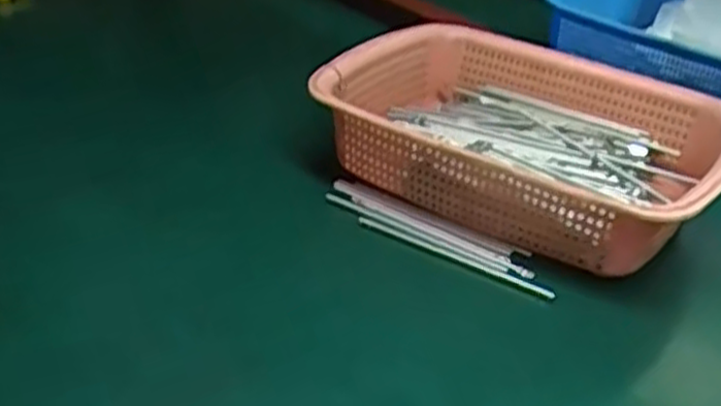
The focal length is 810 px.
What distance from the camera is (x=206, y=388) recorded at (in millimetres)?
421

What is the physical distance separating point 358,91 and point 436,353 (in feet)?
0.979

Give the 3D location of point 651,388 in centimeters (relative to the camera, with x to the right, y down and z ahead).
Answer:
(16.2, 10.3, 45.3)

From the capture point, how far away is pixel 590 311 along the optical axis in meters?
0.518

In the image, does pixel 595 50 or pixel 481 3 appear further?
pixel 481 3

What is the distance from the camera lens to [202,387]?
0.424m

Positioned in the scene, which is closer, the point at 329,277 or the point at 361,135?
the point at 329,277

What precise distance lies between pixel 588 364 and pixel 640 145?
25.3cm

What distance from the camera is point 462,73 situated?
0.744 meters

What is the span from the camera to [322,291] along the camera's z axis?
0.492m

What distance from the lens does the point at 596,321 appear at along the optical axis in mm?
508

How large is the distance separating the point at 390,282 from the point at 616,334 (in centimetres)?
14.1

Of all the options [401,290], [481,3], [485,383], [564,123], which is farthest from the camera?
[481,3]

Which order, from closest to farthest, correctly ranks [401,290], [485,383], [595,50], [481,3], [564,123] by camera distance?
[485,383] < [401,290] < [564,123] < [595,50] < [481,3]

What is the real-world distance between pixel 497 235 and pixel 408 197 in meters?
0.072

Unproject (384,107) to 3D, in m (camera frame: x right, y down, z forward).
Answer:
(0.021, -0.085, 0.728)

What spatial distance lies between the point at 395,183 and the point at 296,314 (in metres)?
0.165

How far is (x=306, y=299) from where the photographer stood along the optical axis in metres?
0.484

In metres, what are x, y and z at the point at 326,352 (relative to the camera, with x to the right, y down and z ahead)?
(-0.019, 0.082, 0.441)

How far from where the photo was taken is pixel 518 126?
0.668 meters

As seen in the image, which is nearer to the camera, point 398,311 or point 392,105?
point 398,311

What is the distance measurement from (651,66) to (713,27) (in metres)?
0.080

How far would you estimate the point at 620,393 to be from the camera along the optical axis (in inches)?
17.69
